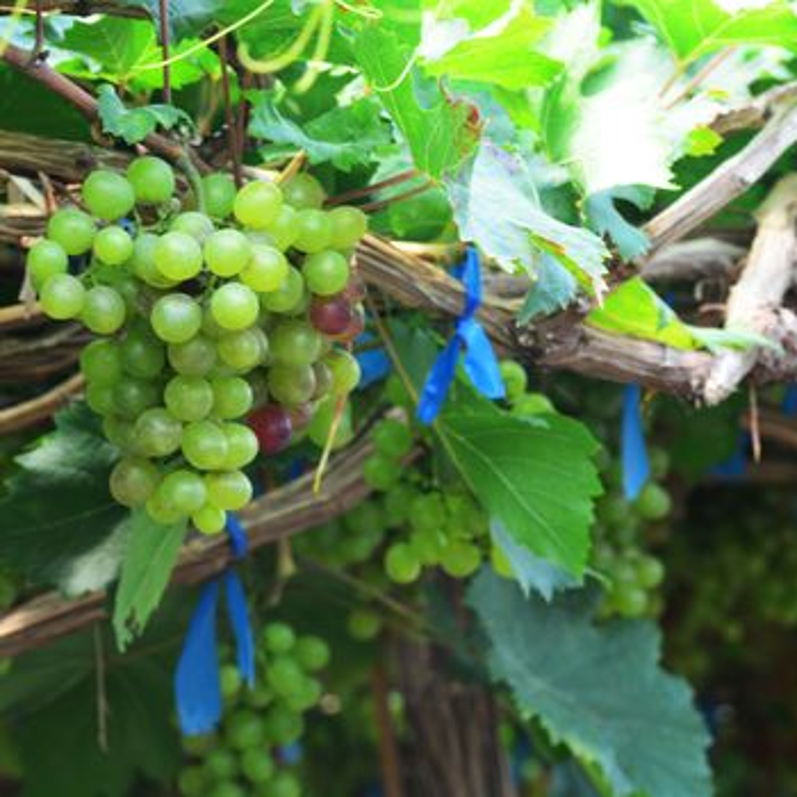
Query: What is the distance between the grape leaf at 62,508 and the blue streamer at 203,645, measured point to point, in mm? Number only.
Result: 94
Query: What is the distance between the green grape bunch at 206,329 and the surface at 392,438, measured point to point, in mm? Number only.
Result: 248
Query: What is the distance between the surface at 272,310 and the surface at 627,613, measured point to point, in mm? Number only.
Result: 485
Query: Give the depth of the blue streamer at 203,645 relative to the camera. Give it in mm. Number only.
Result: 1178
Query: Which sits closer to the camera, the surface at 137,10 or the grape leaf at 62,508, in this frame?
Result: surface at 137,10
